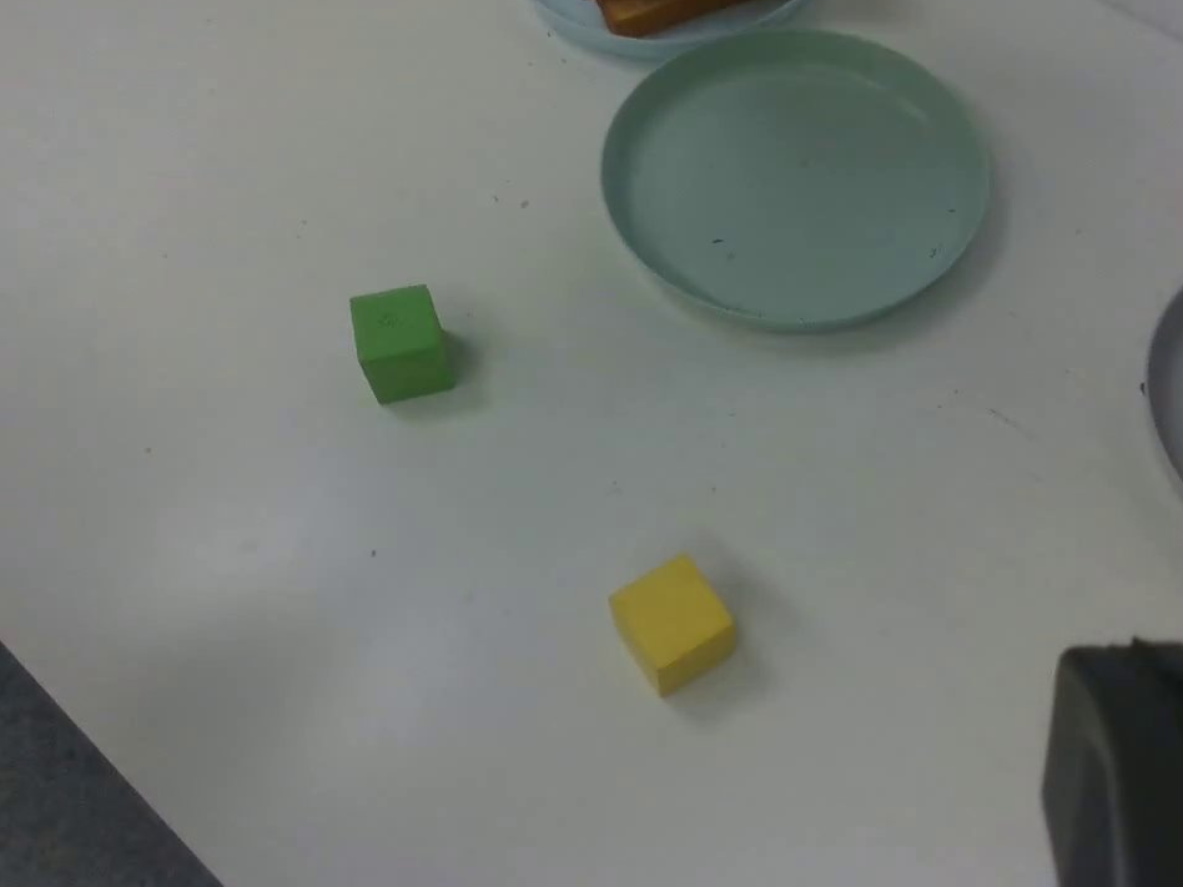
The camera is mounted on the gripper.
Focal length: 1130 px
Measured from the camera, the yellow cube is 42.5 cm away.
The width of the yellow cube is 3.8 cm.
